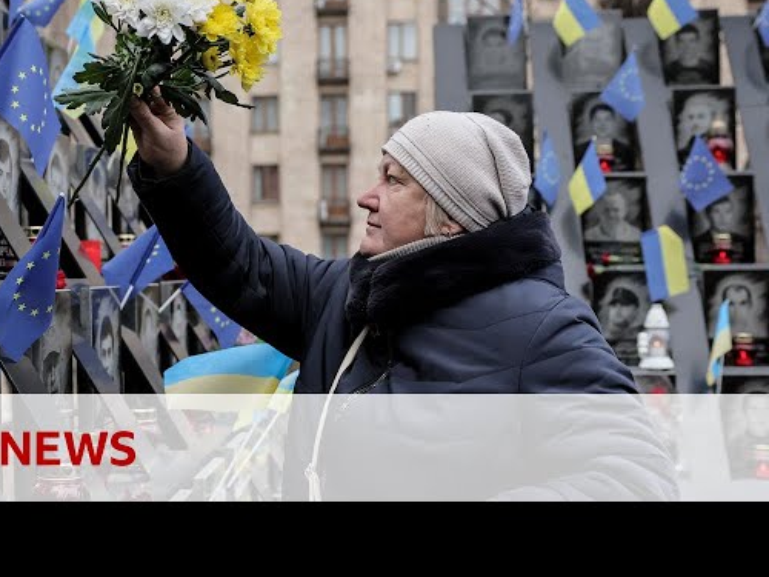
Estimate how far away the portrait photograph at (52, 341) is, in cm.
353.1
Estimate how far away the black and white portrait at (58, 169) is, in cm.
477.7
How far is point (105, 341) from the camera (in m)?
4.066
